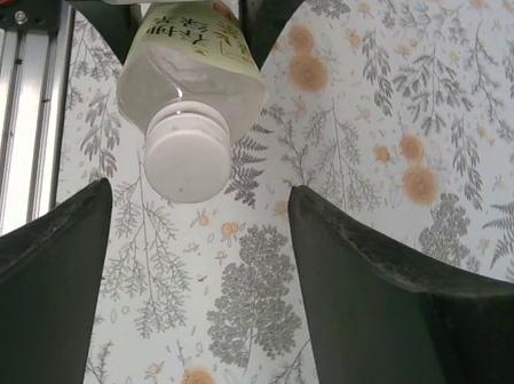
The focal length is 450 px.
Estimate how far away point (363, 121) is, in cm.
49.7
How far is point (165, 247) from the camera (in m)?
0.42
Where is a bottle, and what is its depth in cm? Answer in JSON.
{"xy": [191, 89], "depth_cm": 17.5}
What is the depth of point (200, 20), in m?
0.22
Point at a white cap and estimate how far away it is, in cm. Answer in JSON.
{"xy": [188, 135], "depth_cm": 14.8}
